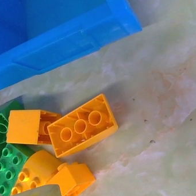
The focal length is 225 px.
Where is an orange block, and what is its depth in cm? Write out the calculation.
Pixel: (27, 126)
Edges: (32, 144), (34, 110)
Size in the image = √((34 − 32)² + (144 − 110)²) = 34 px
Physical size ≈ 3.1 cm
Distance = focal length × physical size / size in the image = 225 × 3.1 / 34 = 20.5 cm
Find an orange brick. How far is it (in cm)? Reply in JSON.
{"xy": [82, 125], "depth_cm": 20.3}
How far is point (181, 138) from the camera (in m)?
0.184
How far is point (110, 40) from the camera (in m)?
0.192
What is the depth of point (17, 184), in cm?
21.4
